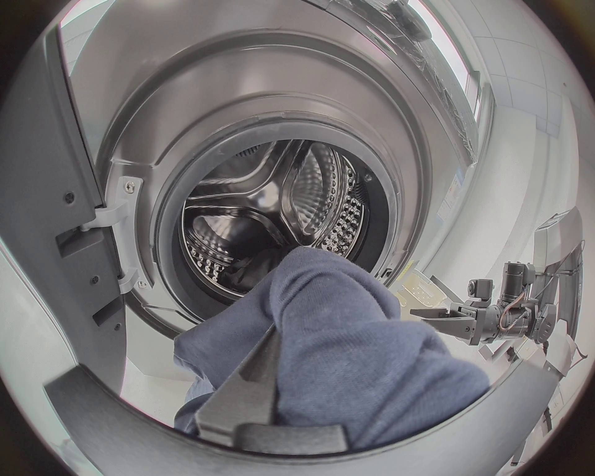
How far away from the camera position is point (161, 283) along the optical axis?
5.62 inches

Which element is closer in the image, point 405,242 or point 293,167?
point 405,242

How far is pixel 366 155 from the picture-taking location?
0.143 metres

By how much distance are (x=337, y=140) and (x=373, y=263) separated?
199 mm

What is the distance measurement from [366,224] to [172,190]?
27.4 centimetres

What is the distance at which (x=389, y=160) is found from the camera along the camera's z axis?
15.8 centimetres

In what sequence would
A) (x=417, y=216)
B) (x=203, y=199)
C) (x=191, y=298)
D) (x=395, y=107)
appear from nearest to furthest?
1. (x=395, y=107)
2. (x=191, y=298)
3. (x=417, y=216)
4. (x=203, y=199)

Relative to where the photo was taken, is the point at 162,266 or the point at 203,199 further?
the point at 203,199

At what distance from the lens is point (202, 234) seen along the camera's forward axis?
1.466ft

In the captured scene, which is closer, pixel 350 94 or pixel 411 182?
pixel 350 94

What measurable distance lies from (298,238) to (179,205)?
422 millimetres

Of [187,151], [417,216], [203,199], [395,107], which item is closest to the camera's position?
[187,151]

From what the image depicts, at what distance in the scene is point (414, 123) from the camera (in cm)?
13.6

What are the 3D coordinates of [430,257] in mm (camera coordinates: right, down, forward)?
(1576, 242, 1556)

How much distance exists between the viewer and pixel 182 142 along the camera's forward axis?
0.096m

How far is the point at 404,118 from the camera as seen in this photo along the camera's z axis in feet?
0.432

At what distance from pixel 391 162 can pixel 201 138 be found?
19.3 centimetres

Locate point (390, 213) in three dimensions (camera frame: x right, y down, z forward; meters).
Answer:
(0.124, -0.032, 0.196)

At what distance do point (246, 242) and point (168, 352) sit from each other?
0.363 metres

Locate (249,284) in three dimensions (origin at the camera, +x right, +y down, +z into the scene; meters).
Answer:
(-0.100, 0.100, 0.321)

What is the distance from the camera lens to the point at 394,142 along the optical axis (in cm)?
14.9

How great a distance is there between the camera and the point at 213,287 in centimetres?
24.9

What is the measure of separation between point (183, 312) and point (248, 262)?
22.2 centimetres
